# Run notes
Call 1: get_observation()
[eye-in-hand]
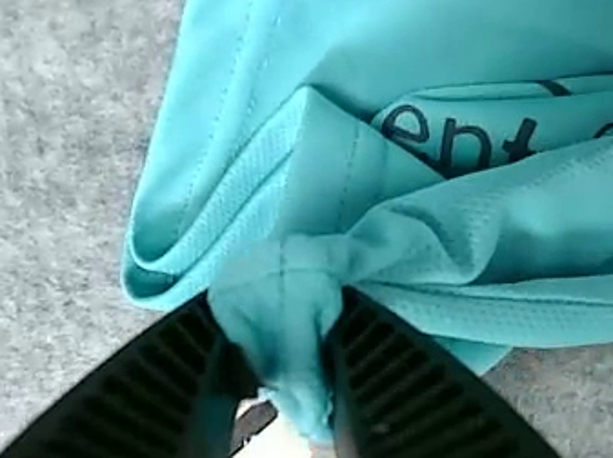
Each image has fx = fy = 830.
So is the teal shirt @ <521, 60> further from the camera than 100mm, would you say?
Yes.
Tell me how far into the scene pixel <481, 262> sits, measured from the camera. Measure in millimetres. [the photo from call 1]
Measured from the camera, pixel <481, 262> is 154mm away.
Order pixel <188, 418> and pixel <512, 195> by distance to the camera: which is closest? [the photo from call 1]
When pixel <188, 418> and pixel <512, 195> are compared by distance to the camera, the closer is pixel <188, 418>.
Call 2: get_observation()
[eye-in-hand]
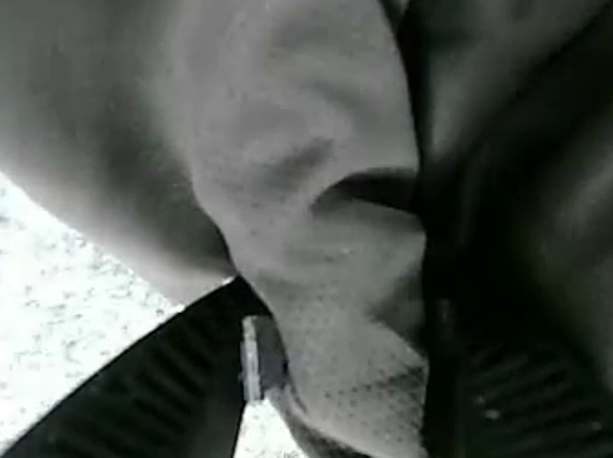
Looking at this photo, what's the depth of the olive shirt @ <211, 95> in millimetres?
The z-distance from the camera to the olive shirt @ <211, 95> is 104mm.
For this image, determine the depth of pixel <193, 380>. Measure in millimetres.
Seen from the camera, pixel <193, 380> lies at a depth of 104mm.
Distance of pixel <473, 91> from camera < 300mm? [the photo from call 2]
Yes.
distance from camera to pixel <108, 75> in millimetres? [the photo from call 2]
Relative to the camera, pixel <108, 75> sits at a depth of 108mm.
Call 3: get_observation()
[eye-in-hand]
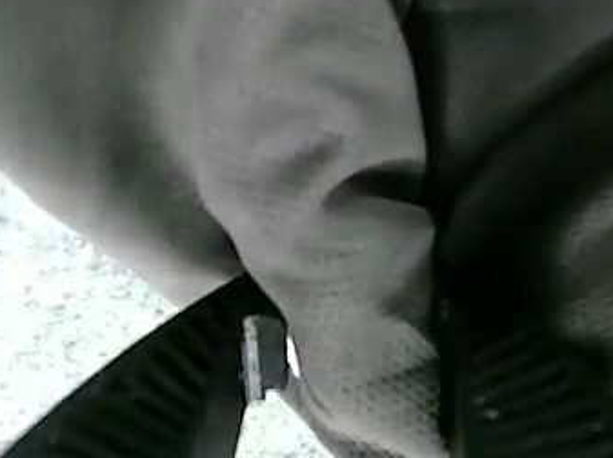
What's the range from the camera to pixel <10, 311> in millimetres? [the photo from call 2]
Looking through the camera, pixel <10, 311> is about 151mm away.
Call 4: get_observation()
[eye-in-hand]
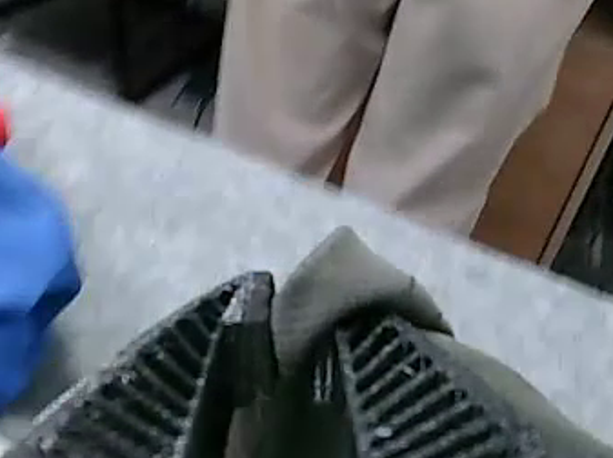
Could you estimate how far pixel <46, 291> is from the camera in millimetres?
Measured from the camera, pixel <46, 291> is 297mm away.
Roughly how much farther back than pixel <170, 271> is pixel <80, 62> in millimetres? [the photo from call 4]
The additional distance from the camera to pixel <80, 62>, beyond pixel <170, 271>, is 1327mm.
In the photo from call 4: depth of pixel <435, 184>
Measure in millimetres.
From where the picture was taken, pixel <435, 184> is about 705mm away.
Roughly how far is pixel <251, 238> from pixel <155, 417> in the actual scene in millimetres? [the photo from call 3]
Taking depth into account, pixel <251, 238> and pixel <155, 417> are 25mm apart.
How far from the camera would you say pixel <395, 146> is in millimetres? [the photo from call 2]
From the lens, pixel <395, 146> is about 109mm away.
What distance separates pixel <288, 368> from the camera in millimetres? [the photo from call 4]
Relative to the camera, pixel <288, 368> sits at a depth of 125mm.
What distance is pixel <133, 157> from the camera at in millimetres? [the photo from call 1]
Measured from the camera, pixel <133, 157> is 189mm away.
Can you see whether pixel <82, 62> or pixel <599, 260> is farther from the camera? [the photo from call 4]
Of pixel <82, 62> and pixel <599, 260>, the one sitting further away is pixel <82, 62>.
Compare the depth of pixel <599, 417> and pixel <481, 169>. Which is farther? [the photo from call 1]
Ranking pixel <599, 417> and pixel <481, 169> by depth, the farther comes out as pixel <599, 417>.
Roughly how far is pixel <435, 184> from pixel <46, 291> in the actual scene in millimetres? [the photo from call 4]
Pixel <435, 184> and pixel <46, 291> are 459mm apart.
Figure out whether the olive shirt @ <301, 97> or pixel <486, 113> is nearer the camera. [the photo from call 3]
In the comparison between pixel <486, 113> and the olive shirt @ <301, 97>, the closer to the camera is the olive shirt @ <301, 97>.
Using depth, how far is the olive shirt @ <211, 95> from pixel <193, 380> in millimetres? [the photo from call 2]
The segment joining the olive shirt @ <211, 95> and pixel <193, 380> has a length of 36mm.
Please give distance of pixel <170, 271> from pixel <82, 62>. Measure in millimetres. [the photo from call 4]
The distance separating pixel <170, 271> and pixel <82, 62> is roughly 1437mm.
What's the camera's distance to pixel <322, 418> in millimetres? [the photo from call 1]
The distance between the camera and pixel <322, 418> comes out to 122mm.
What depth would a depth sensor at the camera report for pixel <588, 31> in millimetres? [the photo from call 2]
The z-distance from the camera to pixel <588, 31> is 121mm.
